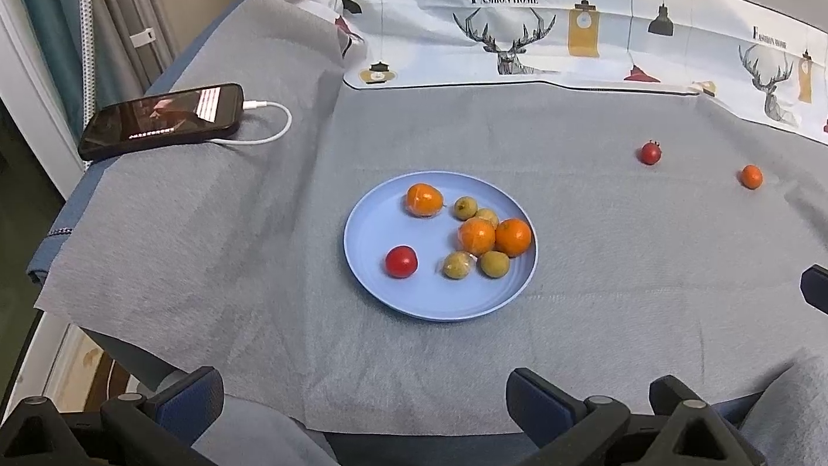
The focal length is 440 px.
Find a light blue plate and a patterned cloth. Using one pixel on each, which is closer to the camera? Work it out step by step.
Light blue plate: pixel (378, 290), depth ≈ 41.0 cm
Patterned cloth: pixel (555, 31), depth ≈ 64.8 cm
Comparison: 41.0 < 64.8
Closer: light blue plate
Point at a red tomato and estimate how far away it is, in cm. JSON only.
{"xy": [401, 262], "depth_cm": 41.0}
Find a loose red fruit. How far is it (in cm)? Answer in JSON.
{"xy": [650, 154], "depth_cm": 49.2}
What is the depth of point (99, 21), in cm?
65.1
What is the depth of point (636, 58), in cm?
63.1
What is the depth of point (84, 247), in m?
0.268
